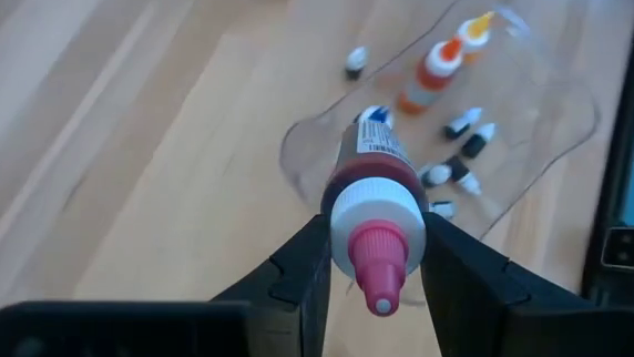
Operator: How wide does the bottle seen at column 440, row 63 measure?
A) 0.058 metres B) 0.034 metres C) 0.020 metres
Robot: B) 0.034 metres
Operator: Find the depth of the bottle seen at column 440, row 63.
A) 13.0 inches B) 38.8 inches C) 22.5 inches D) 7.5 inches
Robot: A) 13.0 inches
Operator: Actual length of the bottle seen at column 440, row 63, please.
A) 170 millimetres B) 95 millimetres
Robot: B) 95 millimetres
